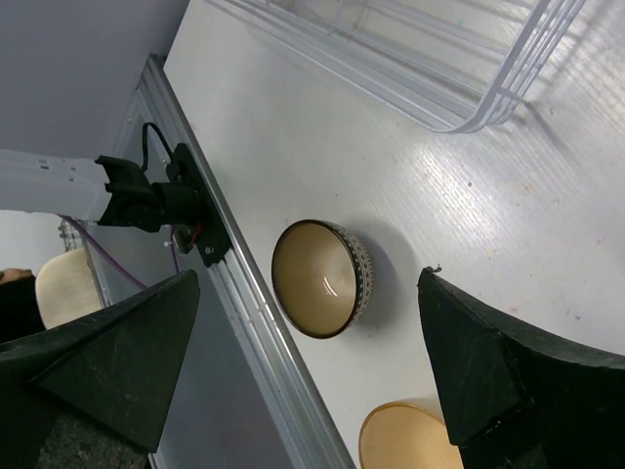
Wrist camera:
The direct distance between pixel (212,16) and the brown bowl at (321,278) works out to 410 mm.
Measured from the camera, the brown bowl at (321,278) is 413 mm away.
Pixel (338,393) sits 428 mm from the camera.
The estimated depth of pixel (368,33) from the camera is 367 mm.
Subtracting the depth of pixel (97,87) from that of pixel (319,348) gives -234 mm.
